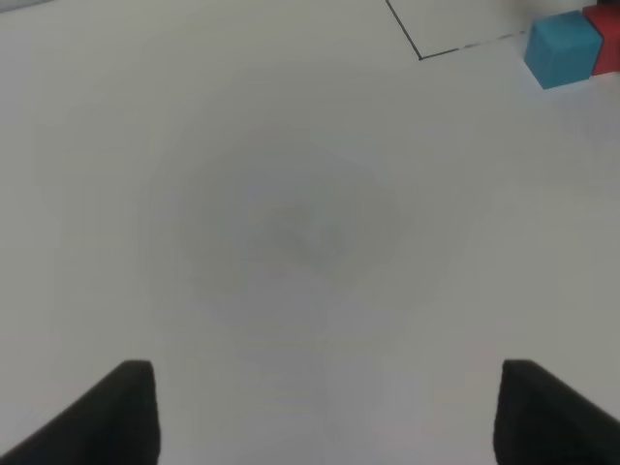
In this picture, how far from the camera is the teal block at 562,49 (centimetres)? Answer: 42.3 cm
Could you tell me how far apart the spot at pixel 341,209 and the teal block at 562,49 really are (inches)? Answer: 7.8 in
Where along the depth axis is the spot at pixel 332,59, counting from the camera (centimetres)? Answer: 48.5 cm
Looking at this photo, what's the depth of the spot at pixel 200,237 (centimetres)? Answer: 38.6 cm
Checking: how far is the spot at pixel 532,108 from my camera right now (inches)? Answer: 17.1 in
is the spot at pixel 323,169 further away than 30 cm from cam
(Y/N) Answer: Y
